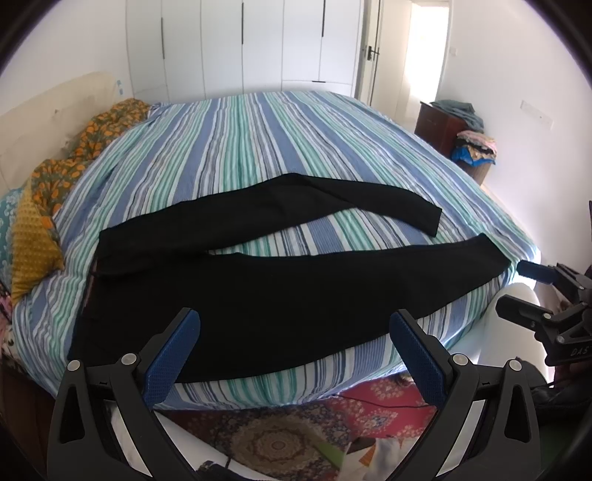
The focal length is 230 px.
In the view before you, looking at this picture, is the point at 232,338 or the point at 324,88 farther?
the point at 324,88

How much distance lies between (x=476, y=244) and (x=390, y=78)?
2.960 meters

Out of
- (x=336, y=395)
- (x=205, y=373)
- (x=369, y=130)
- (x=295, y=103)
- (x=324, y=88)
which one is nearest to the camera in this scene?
(x=205, y=373)

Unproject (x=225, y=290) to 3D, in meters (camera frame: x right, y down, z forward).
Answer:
(-0.109, 0.070, 0.341)

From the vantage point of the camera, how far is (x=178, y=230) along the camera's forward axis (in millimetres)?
426

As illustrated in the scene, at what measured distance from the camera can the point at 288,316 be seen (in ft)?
1.031

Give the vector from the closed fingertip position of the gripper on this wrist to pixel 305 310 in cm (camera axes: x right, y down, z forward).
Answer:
(1.5, 5.9, 19.1)

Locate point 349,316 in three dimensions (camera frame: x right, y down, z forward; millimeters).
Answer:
(79, 102, 312)

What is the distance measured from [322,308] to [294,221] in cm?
20.6

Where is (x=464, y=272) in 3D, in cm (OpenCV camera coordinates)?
(34.1, 5.4, 36.3)

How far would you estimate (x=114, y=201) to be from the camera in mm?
502

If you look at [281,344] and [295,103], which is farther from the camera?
[295,103]

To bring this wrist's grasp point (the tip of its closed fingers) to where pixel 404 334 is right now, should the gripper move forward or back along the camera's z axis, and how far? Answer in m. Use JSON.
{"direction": "back", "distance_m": 0.041}

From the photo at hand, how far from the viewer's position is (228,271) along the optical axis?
14.45 inches

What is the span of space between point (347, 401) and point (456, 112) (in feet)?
7.818

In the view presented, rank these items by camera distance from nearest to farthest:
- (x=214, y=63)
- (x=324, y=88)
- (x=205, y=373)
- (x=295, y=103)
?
(x=205, y=373) → (x=295, y=103) → (x=214, y=63) → (x=324, y=88)

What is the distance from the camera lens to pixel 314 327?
0.302 meters

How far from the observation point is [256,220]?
45.1 centimetres

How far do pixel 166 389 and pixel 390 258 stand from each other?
1.317 feet

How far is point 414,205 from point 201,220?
1.681ft

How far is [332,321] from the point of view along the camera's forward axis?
308mm

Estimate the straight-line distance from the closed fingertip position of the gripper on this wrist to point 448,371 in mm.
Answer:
92

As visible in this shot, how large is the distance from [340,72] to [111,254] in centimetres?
261.5

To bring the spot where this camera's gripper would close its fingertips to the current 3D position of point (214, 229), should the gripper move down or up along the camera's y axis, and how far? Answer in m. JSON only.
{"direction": "up", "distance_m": 0.066}

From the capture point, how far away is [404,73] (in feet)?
7.216

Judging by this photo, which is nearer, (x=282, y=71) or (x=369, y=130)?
(x=369, y=130)

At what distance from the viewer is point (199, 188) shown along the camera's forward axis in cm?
54.2
